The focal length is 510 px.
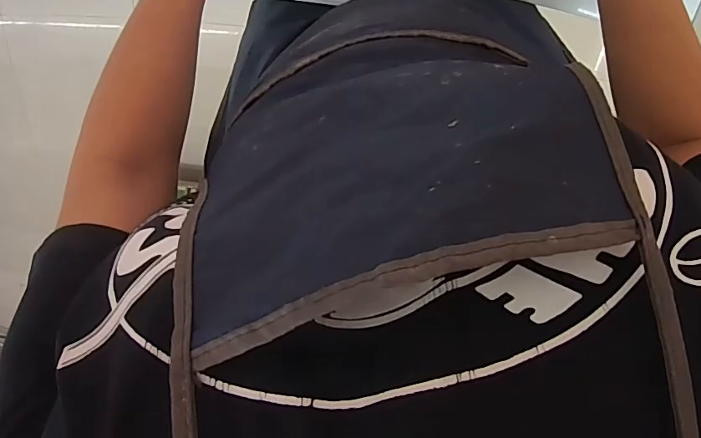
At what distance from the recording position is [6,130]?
1880mm

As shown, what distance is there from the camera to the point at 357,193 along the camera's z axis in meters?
0.20

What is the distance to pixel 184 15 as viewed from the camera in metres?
0.43

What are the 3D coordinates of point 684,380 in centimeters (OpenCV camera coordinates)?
(11.0, 5.8, 14.0)

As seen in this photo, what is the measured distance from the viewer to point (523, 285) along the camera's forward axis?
0.18 meters

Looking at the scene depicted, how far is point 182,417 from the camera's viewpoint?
17.1cm

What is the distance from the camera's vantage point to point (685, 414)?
135mm

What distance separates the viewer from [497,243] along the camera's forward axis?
15.5 cm

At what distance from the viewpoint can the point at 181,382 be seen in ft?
0.58

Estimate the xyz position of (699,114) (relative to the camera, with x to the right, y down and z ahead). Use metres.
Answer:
(0.298, -0.082, 0.358)

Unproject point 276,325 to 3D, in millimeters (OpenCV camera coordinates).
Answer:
(-25, 36, 169)

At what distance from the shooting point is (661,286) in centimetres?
15.3
